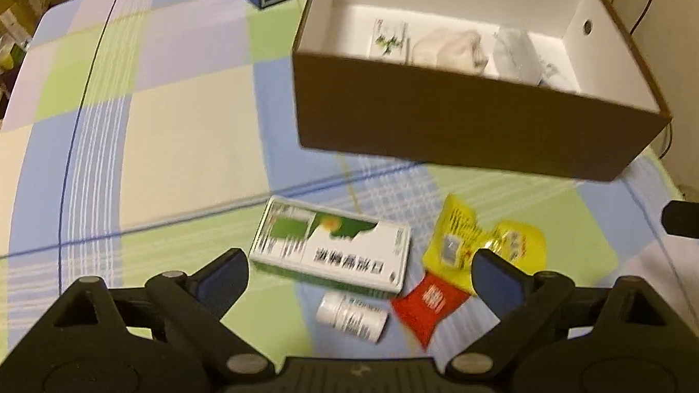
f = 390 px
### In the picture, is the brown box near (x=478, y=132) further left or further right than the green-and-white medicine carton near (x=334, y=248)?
right

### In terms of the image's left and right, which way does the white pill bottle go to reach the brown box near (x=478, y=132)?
right

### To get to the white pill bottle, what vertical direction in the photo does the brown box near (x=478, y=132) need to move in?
down

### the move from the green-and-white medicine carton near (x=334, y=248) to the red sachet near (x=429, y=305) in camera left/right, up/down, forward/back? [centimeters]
6.9 to the right, 4.0 down and 1.7 back

